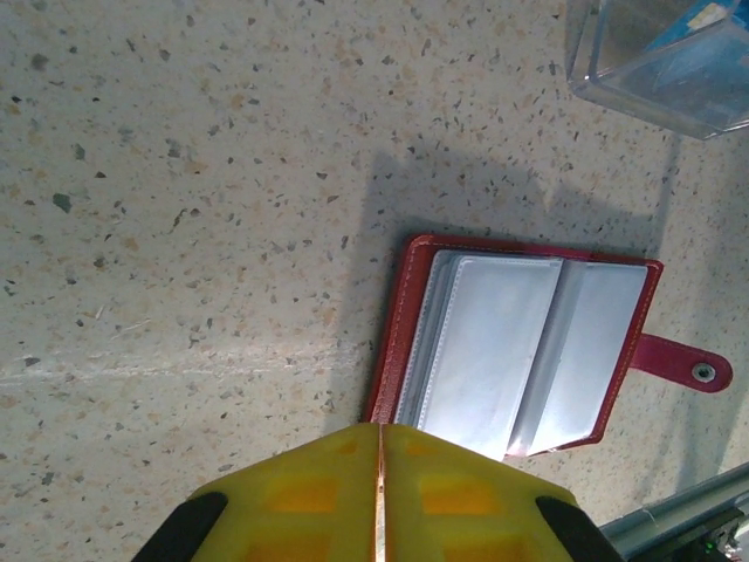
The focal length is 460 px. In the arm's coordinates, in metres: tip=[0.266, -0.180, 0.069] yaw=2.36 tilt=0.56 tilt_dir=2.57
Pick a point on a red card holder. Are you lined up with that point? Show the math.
Red card holder: at (693, 368)
Going straight down, the gripper lands at: (281, 333)
Gap right in the image ≈ 0.204 m
Gap up in the image ≈ -0.059 m
Image right, in the arm's axes = (cos(yaw), sin(yaw)) = (cos(2.36), sin(2.36)) = (-0.710, 0.704)
Image up, in the arm's axes = (-sin(yaw), cos(yaw)) = (-0.704, -0.710)
Move = gap right × image right + gap up × image up = 0.204 × (-0.710, 0.704) + (-0.059) × (-0.704, -0.710) = (-0.103, 0.186) m
Goal = tip + move = (0.266, -0.180) + (-0.103, 0.186) = (0.163, 0.006) m
Length of the move = √((-0.103)² + 0.186²) = 0.213 m
Lined up (within 0.02 m)? 0.213 ≥ 0.02, so no
